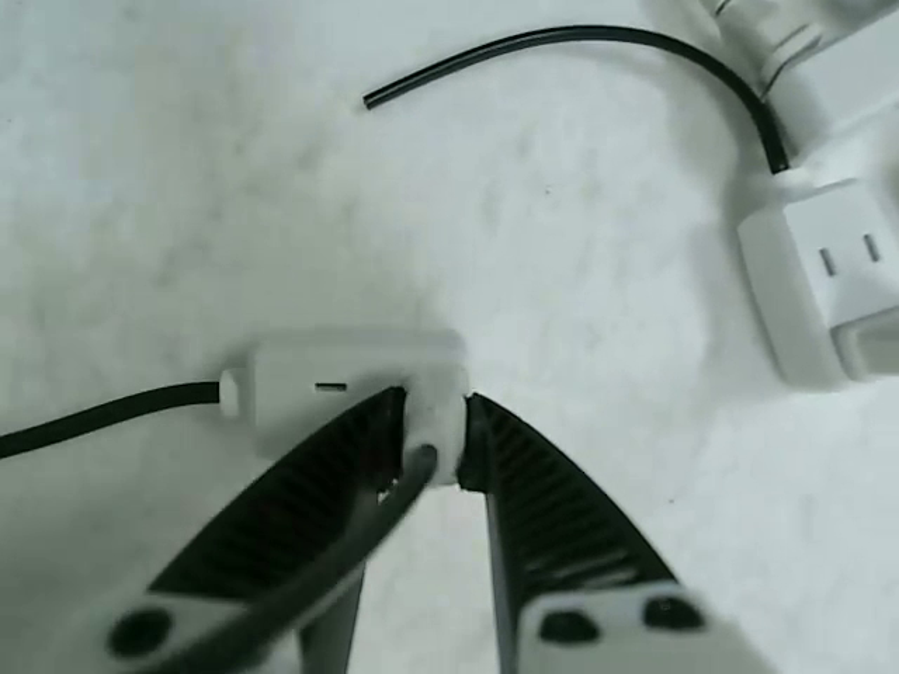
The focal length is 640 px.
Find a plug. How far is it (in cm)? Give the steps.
Location: (822, 249)
Opposite edges: (807, 194), (854, 379)
Size in pixels = √((854 − 807)² + (379 − 194)²) = 191 px
Physical size ≈ 4.7 cm
Depth = focal length × physical size ÷ size in pixels = 640 × 4.7 ÷ 191 = 15.7 cm
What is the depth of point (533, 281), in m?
0.16
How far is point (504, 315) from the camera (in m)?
0.16
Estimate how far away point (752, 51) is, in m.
0.16
